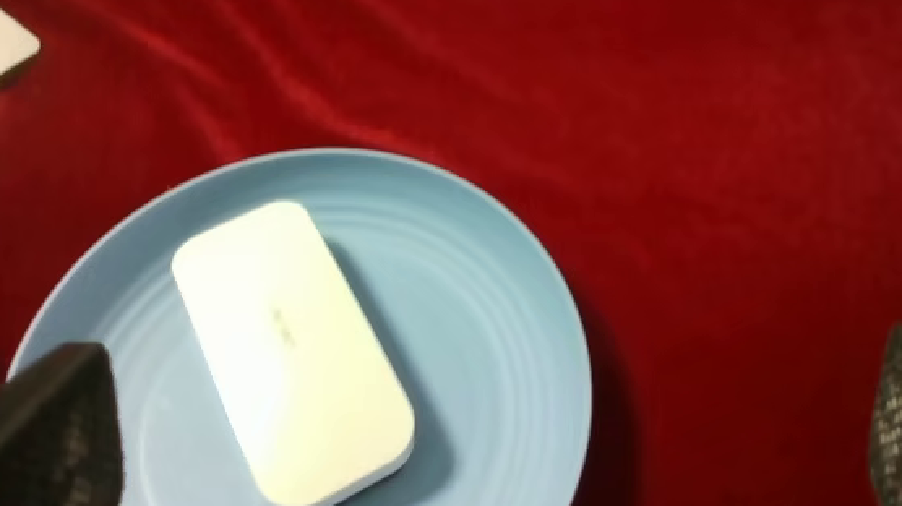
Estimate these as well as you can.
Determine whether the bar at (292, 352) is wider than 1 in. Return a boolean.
True

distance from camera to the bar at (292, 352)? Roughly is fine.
About 15 in.

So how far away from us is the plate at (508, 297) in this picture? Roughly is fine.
About 16 in.

